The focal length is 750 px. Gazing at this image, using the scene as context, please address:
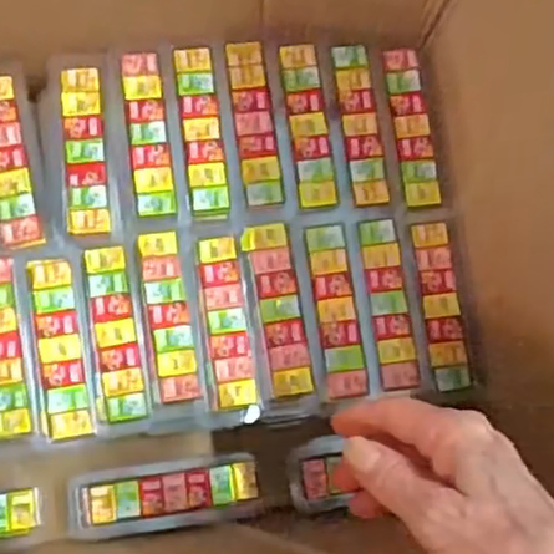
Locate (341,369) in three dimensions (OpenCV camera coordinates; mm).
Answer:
(45, 64, 523)

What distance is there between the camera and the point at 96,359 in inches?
20.39

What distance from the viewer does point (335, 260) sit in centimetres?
52.7

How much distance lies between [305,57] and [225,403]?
0.844ft

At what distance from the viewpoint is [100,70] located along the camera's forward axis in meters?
0.553

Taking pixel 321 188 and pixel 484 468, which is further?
pixel 321 188

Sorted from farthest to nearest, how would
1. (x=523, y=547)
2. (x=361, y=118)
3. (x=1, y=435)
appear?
(x=361, y=118)
(x=1, y=435)
(x=523, y=547)

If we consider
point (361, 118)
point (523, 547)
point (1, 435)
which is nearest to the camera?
point (523, 547)

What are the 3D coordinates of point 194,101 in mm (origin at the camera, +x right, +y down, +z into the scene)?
(-60, -127, 549)

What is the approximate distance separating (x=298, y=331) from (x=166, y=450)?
6.34 inches

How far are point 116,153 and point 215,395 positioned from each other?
193 millimetres

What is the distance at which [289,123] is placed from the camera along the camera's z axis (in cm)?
54.9

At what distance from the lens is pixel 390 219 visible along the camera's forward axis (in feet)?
1.772

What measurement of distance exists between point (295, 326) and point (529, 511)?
27.3 centimetres

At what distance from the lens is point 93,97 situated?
1.789 feet

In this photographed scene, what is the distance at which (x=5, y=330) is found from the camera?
1.670 ft

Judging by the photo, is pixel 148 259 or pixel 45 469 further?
pixel 45 469

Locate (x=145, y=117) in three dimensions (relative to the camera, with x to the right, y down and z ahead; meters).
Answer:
(-0.095, -0.115, 0.547)

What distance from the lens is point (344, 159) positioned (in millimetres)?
547

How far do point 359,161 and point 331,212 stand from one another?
0.142 feet

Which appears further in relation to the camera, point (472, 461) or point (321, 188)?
point (321, 188)

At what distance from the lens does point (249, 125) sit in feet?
1.784

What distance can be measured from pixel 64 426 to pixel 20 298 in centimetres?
9.2
